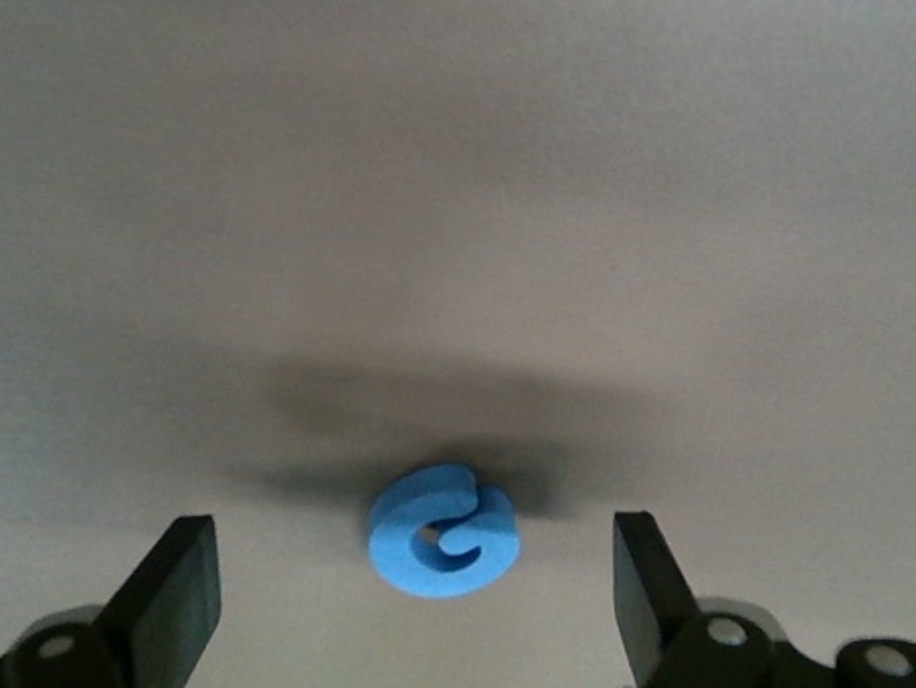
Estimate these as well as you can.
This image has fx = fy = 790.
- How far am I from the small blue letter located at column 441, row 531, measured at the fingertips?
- 0.6 cm
